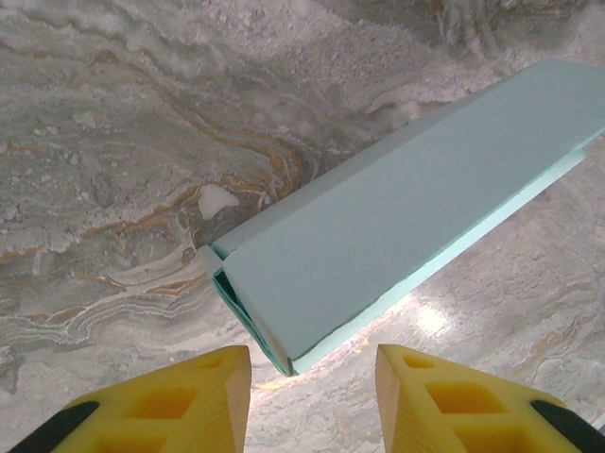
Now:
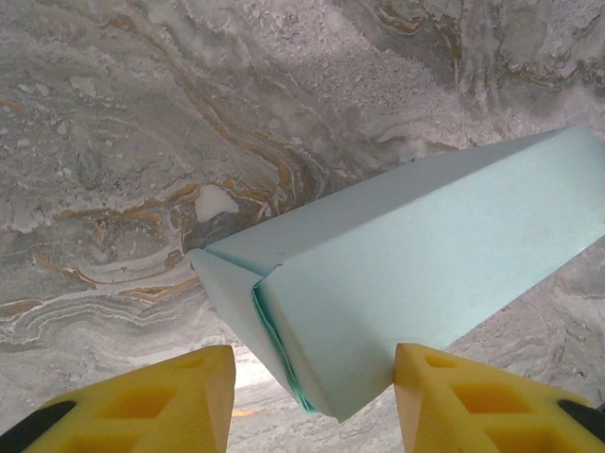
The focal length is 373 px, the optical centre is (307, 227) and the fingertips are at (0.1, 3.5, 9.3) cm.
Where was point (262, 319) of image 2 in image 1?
[230, 303]
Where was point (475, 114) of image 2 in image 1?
[469, 63]
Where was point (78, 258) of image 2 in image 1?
[107, 266]
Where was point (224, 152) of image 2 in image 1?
[216, 152]
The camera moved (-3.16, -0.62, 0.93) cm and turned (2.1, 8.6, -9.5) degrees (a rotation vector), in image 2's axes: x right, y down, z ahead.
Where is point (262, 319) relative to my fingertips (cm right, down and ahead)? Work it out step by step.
Same point in image 1: (230, 303)
Lens distortion: small
With the camera's turn undone = (230, 303) rotated by (-2.1, -8.6, 9.5) degrees = (155, 302)
Shift in x = 155 - 262 = -107 px
Pixels from centre = 155 - 307 = -152 px
Depth = (focal length × move right - pixels from centre × move ahead) / shift = (373 × (-3.16) - (-152) × 0.93) / (-107) = (-1178.68 - (-141.36)) / (-107) = -1037.32 / (-107) = 9.7 cm
Right of the camera = (x - centre x) × depth / focal length = (262 - 307) × 9.7 / 373 = -1.2 cm
Down from the camera = (y - centre y) × depth / focal length = (319 - 227) × 9.7 / 373 = 2.4 cm
Offset = (right, down, depth) - fingertips = (-1.2, 2.4, 9.7) - (0.1, 3.5, 9.3) = (-1.3, -1.1, 0.4) cm
Would the fingertips close on that exact spot? maybe
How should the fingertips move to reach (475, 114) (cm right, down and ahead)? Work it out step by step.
Same point in image 1: (469, 63)
Lens distortion: small
With the camera's turn undone = (469, 63) rotated by (-2.1, -8.6, 9.5) degrees = (426, 110)
Shift in x = 426 - 475 = -49 px
Pixels from centre = 426 - 307 = 119 px
Depth = (focal length × move right - pixels from centre × move ahead) / shift = (373 × (-3.16) - 119 × 0.93) / (-49) = (-1178.68 - 110.67) / (-49) = -1289.35 / (-49) = 26.3 cm
Right of the camera ≈ 12.0 cm
Down from the camera ≈ -8.0 cm
Offset = (right, down, depth) - fingertips = (12.0, -8.0, 26.3) - (0.1, 3.5, 9.3) = (11.9, -11.5, 17.0) cm
Would the fingertips close on that exact spot? no
